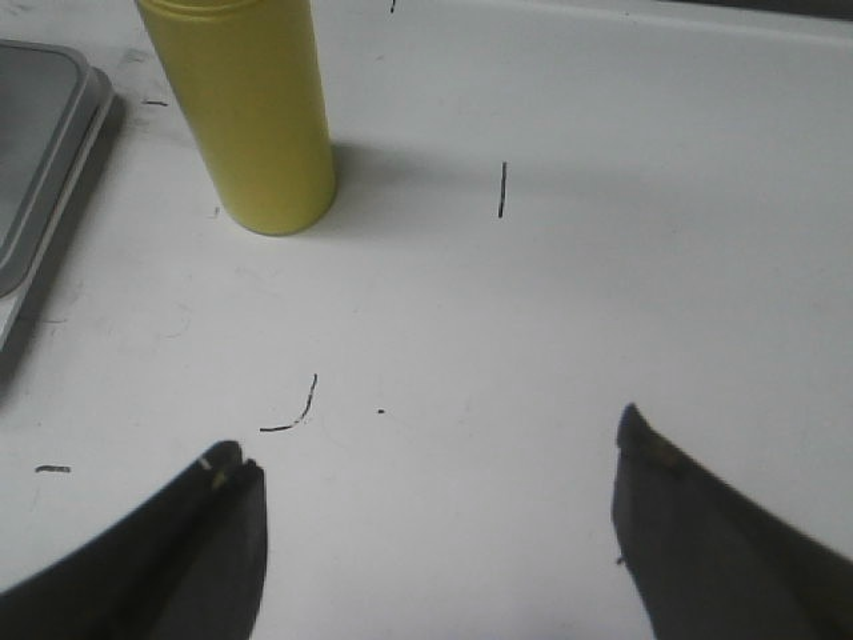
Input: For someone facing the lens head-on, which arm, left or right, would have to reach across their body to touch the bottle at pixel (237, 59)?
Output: left
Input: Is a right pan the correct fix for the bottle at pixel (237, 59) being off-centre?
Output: no
